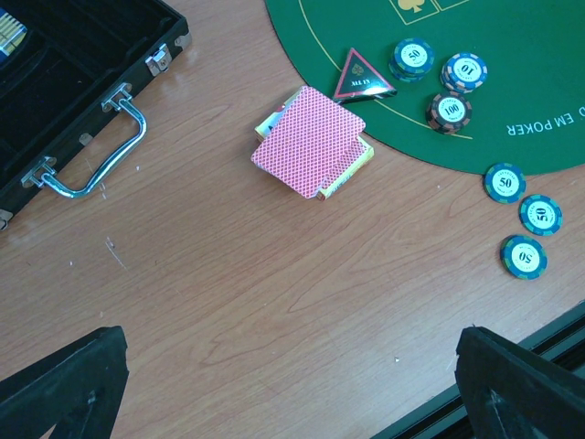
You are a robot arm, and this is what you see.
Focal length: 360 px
In this wrist-cam shot, is the blue chip seen at 541,214 right of the fingers?

Yes

how far ahead of the gripper tips is the blue chip seen at 541,214 along its axis

Roughly 9.3 inches ahead of the tips.

In the camera's picture, would you move the gripper up or down to point at the black red-edged triangle marker?

Direction: up.

